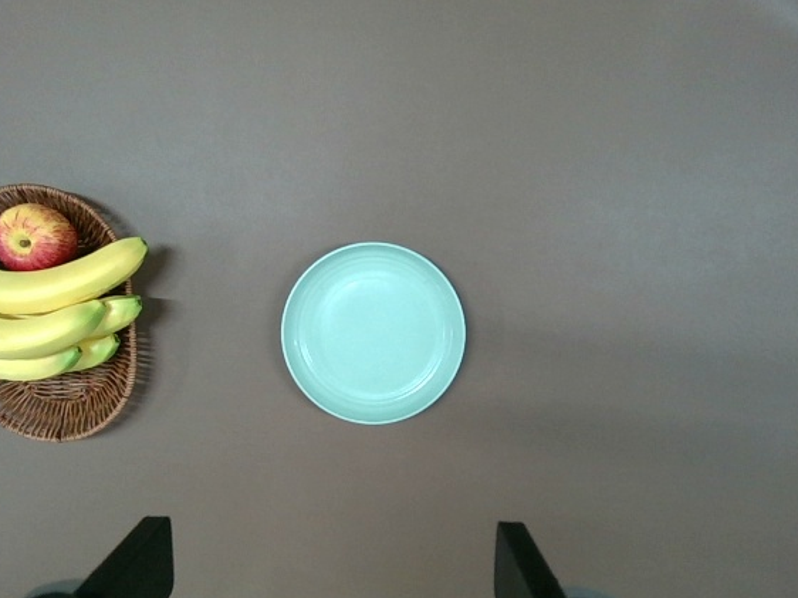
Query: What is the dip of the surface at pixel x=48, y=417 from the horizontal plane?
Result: around 41 deg
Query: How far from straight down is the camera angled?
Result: around 5 deg
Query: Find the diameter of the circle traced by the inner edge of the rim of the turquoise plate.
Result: around 0.185 meters
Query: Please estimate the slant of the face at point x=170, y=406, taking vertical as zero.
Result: around 90 deg
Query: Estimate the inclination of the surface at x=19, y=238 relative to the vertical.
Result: around 79 deg
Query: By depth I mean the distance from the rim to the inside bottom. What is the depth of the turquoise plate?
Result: around 0.016 meters
